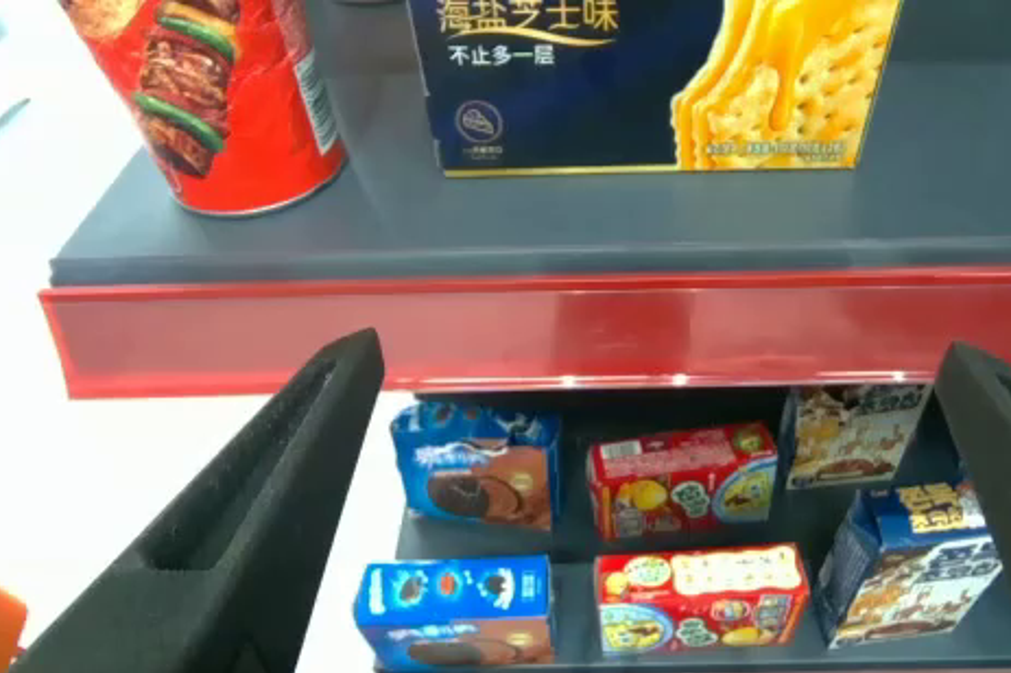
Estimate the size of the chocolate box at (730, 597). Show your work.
Real size ≈ 13.9 cm
Opposite edges: (599, 606), (806, 592)
Apparent size = √((806 - 599)² + (606 - 592)²) = 207 px
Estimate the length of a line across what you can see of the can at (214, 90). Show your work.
Real size ≈ 5.8 cm
Opposite edges: (133, 115), (315, 60)
Apparent size = √((315 - 133)² + (115 - 60)²) = 190 px
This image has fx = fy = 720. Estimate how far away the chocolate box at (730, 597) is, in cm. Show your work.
Depth = focal length · real size / apparent size = 720 · 13.9 / 207 = 48.3 cm
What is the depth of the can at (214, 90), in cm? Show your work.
Depth = focal length · real size / apparent size = 720 · 5.8 / 190 = 22.0 cm
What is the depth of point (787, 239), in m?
0.24
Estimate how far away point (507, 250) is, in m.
0.23
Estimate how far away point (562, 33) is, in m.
0.22
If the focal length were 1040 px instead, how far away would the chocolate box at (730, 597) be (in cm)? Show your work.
Depth = focal length · real size / apparent size = 1040 · 13.9 / 207 = 69.8 cm
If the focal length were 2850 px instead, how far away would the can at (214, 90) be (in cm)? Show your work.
Depth = focal length · real size / apparent size = 2850 · 5.8 / 190 = 87.0 cm
